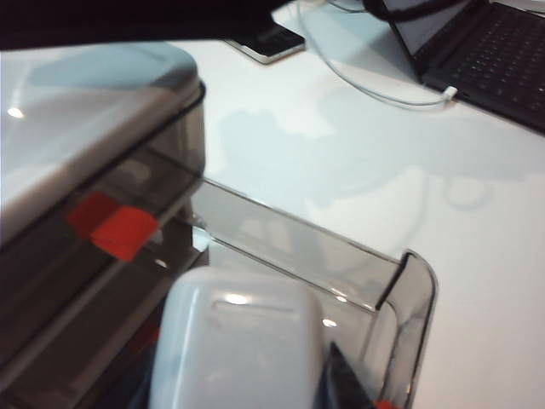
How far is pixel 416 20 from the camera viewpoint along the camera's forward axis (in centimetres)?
45.2

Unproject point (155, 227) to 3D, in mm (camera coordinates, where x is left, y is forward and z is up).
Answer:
(43, 134, -8)

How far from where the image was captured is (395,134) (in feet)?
1.25

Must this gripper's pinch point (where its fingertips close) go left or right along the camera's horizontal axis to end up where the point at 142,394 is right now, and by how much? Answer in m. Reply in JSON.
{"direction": "left", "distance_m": 0.018}

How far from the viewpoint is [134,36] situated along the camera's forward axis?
10.9 cm

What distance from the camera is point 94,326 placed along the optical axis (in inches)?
7.23

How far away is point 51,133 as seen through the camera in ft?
0.37

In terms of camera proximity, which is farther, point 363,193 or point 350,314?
point 363,193

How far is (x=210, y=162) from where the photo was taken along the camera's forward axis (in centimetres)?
33.7

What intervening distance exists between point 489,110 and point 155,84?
387mm

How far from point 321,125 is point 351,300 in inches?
7.50

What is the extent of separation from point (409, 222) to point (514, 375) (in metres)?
0.12

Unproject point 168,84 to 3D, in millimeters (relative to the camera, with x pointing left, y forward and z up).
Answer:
(41, 141, 44)

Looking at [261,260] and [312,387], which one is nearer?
[312,387]

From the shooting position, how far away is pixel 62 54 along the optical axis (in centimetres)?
14.0

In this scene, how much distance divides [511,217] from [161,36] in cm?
31.1

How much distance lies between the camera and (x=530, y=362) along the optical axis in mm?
239

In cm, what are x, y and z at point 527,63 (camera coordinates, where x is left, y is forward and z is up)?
(-30.1, 47.0, 17.3)

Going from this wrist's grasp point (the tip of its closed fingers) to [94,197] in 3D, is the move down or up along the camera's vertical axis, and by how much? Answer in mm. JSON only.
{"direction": "up", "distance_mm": 41}

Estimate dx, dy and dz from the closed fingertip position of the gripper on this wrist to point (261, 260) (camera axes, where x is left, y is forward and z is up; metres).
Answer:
(0.003, 0.176, -0.001)

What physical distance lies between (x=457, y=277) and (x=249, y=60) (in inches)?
13.03

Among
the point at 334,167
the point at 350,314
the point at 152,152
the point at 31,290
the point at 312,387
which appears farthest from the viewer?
the point at 334,167

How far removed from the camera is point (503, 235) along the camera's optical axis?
12.03 inches

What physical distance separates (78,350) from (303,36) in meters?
0.45

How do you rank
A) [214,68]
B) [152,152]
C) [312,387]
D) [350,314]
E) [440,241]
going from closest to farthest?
[312,387]
[152,152]
[350,314]
[440,241]
[214,68]

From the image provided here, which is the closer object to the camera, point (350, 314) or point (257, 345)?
point (257, 345)

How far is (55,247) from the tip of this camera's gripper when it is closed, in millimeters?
69
